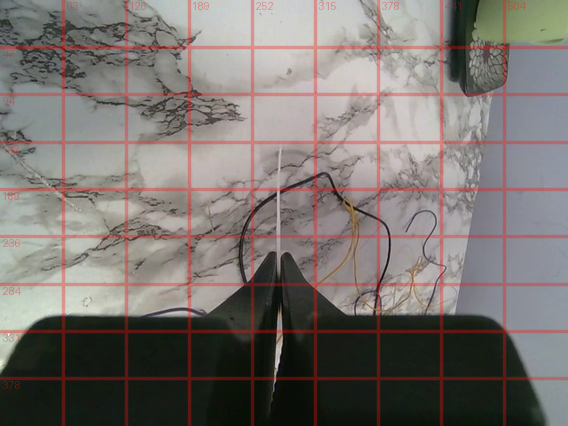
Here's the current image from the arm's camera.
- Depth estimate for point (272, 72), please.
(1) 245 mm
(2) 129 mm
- 1
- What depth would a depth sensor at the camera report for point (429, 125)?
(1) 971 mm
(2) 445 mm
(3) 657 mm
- 2
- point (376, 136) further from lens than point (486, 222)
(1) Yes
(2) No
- 2
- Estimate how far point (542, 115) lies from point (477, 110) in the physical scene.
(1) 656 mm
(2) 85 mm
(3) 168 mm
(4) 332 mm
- 3
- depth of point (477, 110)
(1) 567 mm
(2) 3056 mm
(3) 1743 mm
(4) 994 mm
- 1
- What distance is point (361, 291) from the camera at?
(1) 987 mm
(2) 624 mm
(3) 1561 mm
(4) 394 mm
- 4
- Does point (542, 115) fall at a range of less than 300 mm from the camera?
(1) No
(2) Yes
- 1
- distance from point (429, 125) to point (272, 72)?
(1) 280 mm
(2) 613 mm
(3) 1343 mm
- 1
